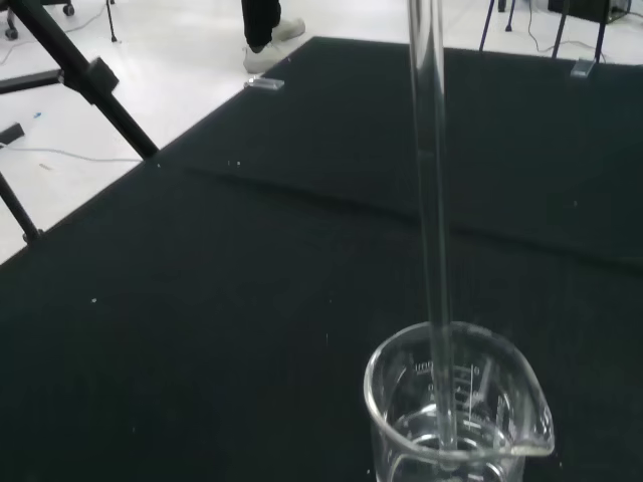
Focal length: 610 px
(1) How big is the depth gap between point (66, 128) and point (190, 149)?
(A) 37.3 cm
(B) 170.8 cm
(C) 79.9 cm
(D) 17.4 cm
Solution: B
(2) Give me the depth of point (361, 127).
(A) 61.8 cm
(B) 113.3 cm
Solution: A
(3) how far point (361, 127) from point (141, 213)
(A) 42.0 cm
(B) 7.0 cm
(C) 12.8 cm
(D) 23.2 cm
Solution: D
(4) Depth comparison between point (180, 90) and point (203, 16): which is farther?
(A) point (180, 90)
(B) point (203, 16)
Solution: B
